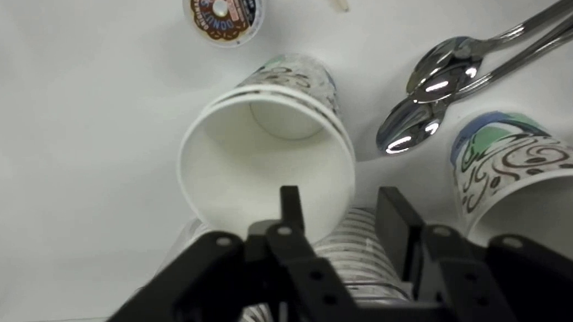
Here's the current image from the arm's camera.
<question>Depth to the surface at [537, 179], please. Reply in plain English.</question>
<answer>Estimated at 19.7 centimeters.</answer>
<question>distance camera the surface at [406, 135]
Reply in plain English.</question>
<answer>About 28.9 centimeters.</answer>
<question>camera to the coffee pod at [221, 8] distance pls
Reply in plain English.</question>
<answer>That's 23.9 centimeters.</answer>
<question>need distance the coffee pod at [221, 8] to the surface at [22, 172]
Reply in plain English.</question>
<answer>Around 28.3 centimeters, point to point.</answer>
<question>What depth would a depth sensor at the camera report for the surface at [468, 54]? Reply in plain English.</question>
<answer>The depth is 26.7 centimeters.</answer>
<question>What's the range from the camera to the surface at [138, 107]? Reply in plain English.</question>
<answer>About 33.2 centimeters from the camera.</answer>
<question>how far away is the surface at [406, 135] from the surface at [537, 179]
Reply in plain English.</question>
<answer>Around 10.2 centimeters.</answer>
